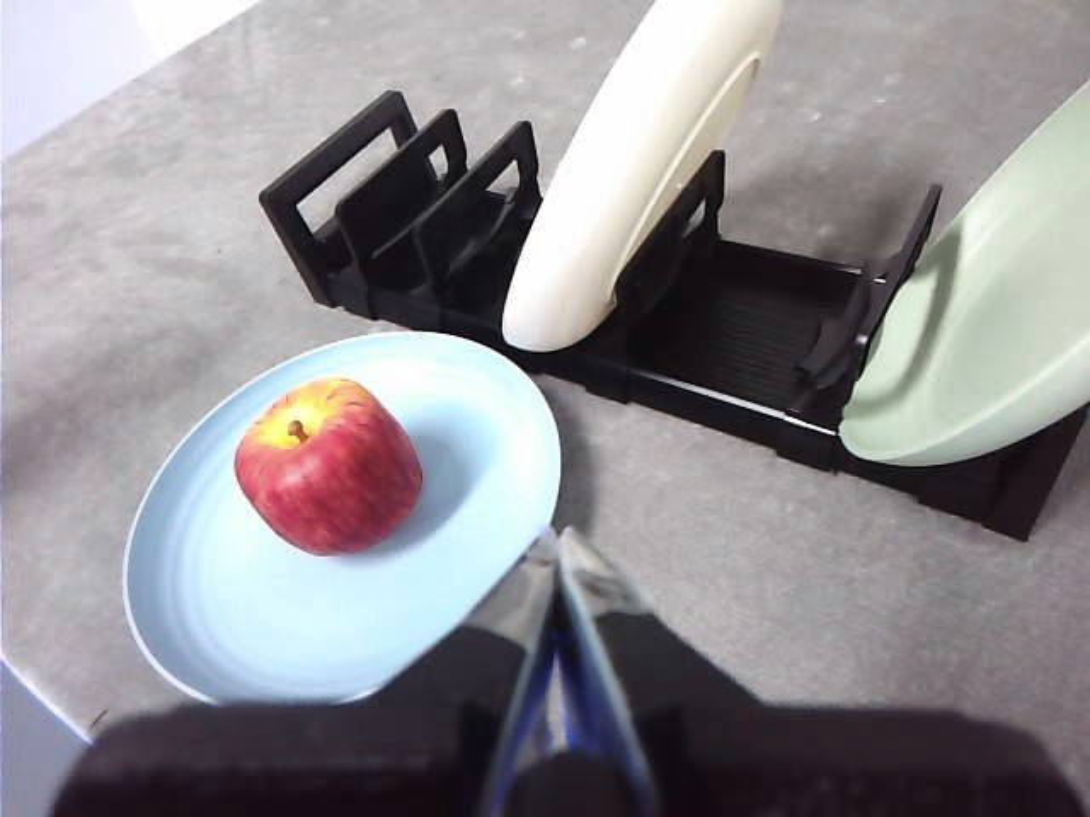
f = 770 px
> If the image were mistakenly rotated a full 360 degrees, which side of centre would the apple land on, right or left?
left
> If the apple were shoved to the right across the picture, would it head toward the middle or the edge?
the middle
